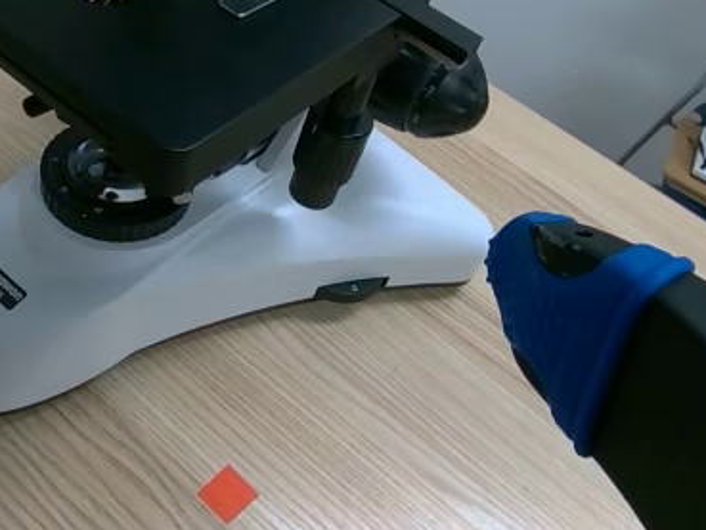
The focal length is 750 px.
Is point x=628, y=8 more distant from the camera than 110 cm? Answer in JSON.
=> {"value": true}
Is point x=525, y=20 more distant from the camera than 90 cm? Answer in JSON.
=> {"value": true}
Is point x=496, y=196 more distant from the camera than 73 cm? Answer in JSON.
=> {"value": false}
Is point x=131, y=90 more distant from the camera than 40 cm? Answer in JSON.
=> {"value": false}
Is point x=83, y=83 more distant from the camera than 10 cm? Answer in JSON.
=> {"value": true}
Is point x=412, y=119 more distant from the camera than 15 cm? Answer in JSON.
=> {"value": true}
